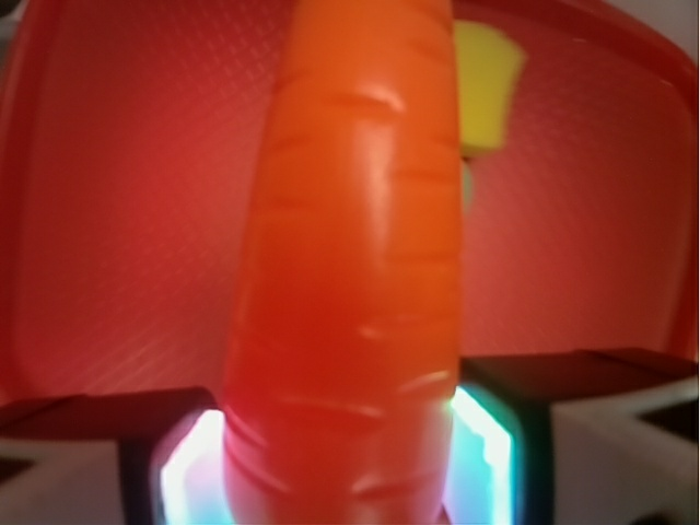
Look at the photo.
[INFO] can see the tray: true
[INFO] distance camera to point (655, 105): 17.7 centimeters
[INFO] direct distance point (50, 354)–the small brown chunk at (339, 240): not in this picture
